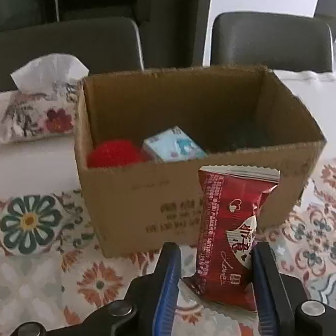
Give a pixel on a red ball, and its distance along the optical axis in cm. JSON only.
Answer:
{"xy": [114, 154], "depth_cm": 29.4}

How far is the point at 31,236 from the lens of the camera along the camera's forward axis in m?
0.362

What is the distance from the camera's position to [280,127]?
35.6cm

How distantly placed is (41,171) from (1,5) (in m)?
1.279

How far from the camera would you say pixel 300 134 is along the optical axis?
313 millimetres

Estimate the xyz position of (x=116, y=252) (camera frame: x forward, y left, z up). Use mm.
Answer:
(334, 60, -94)

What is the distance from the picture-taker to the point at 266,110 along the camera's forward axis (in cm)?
37.9

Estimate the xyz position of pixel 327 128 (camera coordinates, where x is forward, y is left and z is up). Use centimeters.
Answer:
(52.5, -30.1, 7.7)

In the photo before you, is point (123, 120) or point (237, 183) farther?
point (123, 120)

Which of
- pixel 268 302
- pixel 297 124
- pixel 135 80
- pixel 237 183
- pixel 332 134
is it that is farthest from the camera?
pixel 332 134

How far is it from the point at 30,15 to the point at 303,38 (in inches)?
49.62

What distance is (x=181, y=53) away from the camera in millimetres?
1699

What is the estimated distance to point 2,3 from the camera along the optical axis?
1191mm

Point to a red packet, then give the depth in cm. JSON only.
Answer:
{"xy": [231, 228], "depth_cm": 11.5}

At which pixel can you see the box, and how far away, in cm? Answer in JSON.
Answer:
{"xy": [168, 198], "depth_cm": 27.6}

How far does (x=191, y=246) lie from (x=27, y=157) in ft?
0.964

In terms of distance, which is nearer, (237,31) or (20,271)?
(20,271)

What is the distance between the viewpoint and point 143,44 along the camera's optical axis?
1657mm

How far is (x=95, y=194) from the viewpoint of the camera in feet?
0.837

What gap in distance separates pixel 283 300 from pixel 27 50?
2.169ft
